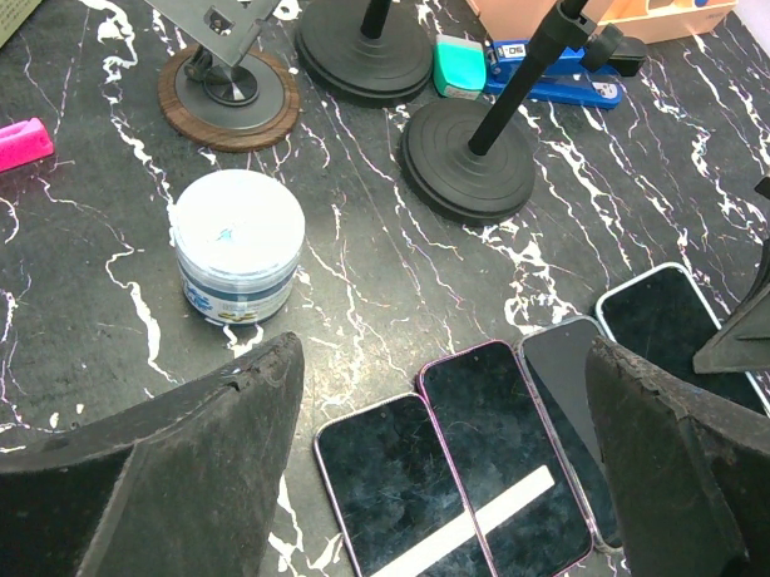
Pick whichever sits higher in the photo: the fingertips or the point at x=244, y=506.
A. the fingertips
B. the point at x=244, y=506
A
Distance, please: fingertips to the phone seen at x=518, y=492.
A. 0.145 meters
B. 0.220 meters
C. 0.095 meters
B
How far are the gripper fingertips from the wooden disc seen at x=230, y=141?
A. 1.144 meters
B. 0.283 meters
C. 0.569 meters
B
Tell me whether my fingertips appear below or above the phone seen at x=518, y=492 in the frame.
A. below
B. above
B
